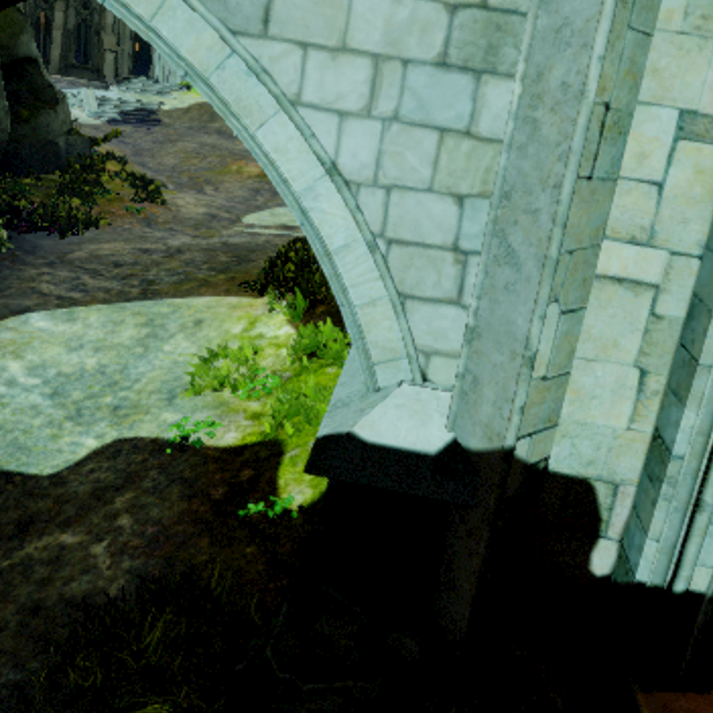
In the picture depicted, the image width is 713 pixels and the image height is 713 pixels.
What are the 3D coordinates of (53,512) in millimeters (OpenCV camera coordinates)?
(-2883, 1410, 6752)

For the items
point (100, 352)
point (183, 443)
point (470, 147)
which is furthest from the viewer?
point (100, 352)

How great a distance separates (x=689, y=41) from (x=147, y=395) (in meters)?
7.32

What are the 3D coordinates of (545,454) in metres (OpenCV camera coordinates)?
(1.40, 0.67, 4.92)

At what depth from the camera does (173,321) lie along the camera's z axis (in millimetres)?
10274

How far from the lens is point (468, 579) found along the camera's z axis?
198 inches

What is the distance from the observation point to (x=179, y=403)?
848cm

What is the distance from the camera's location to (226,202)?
19.8m

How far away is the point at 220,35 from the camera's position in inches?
169

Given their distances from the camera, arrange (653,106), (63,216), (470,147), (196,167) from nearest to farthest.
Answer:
(653,106) < (470,147) < (63,216) < (196,167)

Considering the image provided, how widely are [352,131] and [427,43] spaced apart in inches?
31.6

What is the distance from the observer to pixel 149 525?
6.54m

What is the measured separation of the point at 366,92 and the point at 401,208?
2.85ft

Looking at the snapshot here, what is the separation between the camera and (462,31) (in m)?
4.11

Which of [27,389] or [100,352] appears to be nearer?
[27,389]

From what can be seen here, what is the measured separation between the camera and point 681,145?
13.0 ft

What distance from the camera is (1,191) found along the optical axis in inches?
621

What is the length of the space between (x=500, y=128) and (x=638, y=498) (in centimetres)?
289

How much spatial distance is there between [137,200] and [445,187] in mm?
15048

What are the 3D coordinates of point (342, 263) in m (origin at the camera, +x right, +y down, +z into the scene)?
(-0.10, -0.74, 4.87)

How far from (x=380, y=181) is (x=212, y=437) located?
408 cm

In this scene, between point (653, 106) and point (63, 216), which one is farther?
point (63, 216)

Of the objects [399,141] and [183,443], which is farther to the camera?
[183,443]
